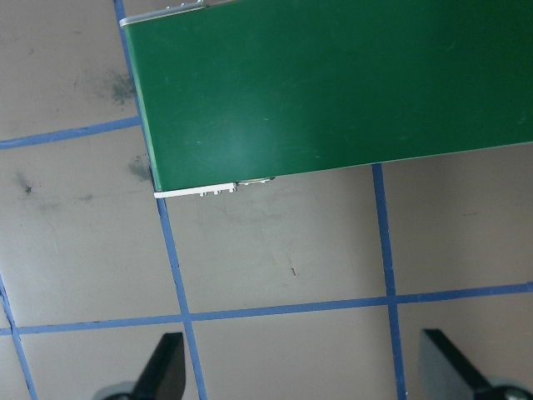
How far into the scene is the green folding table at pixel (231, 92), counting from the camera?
33.4 centimeters or so.
